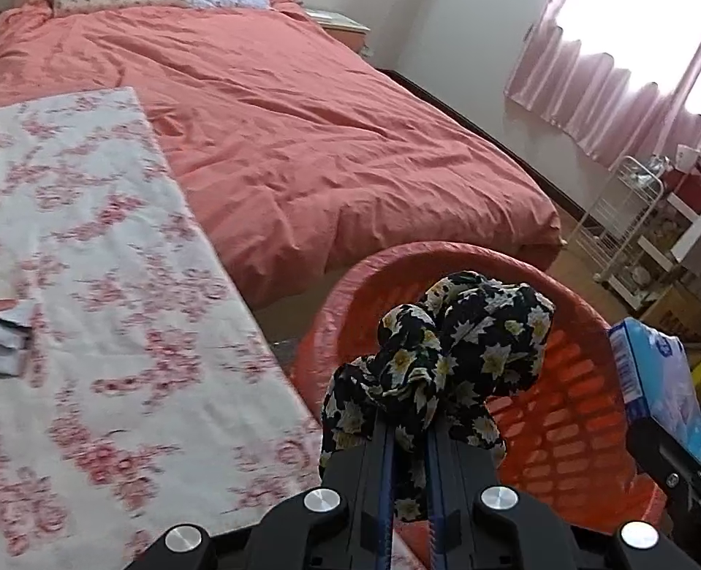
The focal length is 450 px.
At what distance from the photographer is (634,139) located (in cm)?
185.4

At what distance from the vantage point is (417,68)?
9.873 feet

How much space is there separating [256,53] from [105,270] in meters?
1.448

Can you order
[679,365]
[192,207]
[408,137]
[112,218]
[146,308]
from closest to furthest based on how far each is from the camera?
[679,365]
[146,308]
[112,218]
[192,207]
[408,137]

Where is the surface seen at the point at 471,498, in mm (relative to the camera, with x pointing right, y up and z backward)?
(21, -39, -73)

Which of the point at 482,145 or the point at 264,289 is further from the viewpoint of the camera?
the point at 482,145

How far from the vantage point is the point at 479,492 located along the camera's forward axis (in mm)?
73

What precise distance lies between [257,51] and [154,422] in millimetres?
1572

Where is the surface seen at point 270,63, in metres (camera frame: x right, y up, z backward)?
(-0.288, 0.738, -1.375)

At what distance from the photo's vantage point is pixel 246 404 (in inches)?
8.24

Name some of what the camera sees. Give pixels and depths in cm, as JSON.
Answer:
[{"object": "black floral cloth", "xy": [451, 351], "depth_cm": 11.2}, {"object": "floral table", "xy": [49, 446], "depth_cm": 16.0}]

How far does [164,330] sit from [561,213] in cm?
250.2

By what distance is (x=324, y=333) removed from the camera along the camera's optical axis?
10.46 inches

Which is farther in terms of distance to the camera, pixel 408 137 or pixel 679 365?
pixel 408 137

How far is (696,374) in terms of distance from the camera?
1330 millimetres

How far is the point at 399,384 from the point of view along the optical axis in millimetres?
102

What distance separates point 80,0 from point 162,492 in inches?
84.40

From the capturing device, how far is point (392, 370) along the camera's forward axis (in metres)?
0.108
